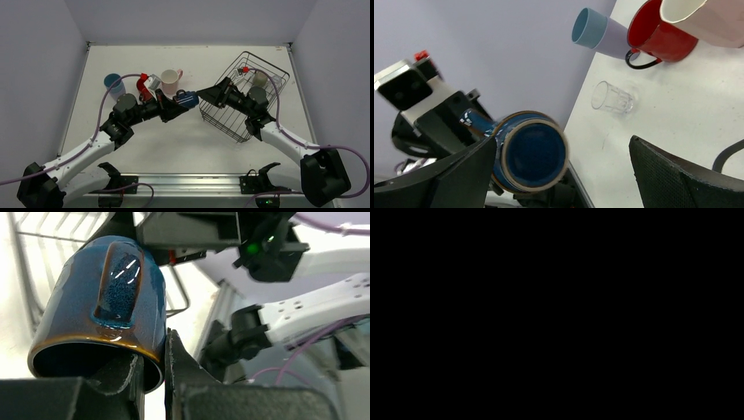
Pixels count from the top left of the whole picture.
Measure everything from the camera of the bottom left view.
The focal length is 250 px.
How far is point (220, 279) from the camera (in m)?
0.80
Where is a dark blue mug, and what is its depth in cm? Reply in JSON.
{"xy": [105, 309], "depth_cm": 10.6}
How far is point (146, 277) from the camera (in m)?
0.13
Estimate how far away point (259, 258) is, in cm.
29.6
